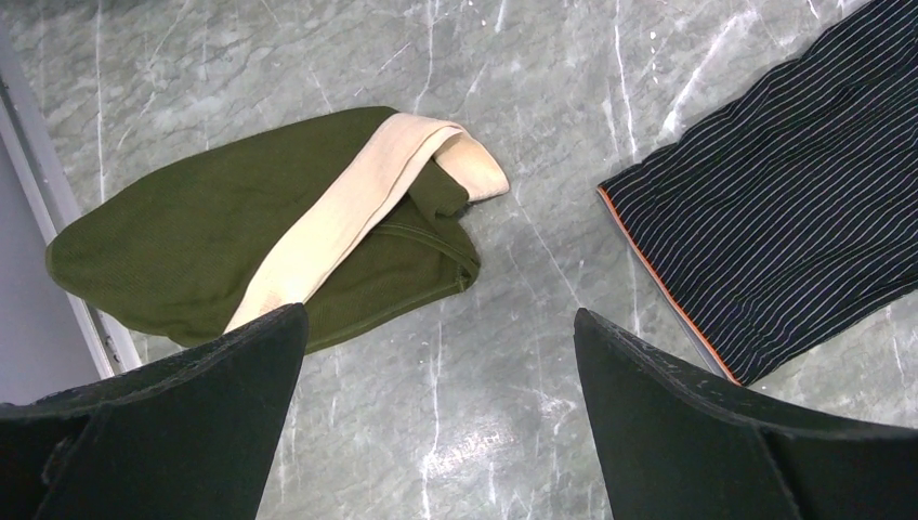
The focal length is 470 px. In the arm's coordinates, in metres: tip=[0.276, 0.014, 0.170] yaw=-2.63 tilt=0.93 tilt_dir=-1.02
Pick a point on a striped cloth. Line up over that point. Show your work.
Striped cloth: pixel (763, 210)
Spot straight below the gripper: (460, 300)
Offset right in the picture ≈ 0.189 m
Offset up in the picture ≈ 0.059 m
Picture right, in the arm's axes = (cos(yaw), sin(yaw)) = (cos(-2.63), sin(-2.63)) = (-0.872, -0.490)
Picture up, in the arm's axes = (-sin(yaw), cos(yaw)) = (0.490, -0.872)
Move = offset right × picture right + offset up × picture up = 0.189 × (-0.872, -0.490) + 0.059 × (0.490, -0.872) = (-0.136, -0.144) m
New position = tip + move = (0.276, 0.014) + (-0.136, -0.144) = (0.140, -0.130) m
Length of the move = √((-0.136)² + (-0.144)²) = 0.198 m
Lined up before the move (within 0.02 m)? 0.198 ≥ 0.02, so no
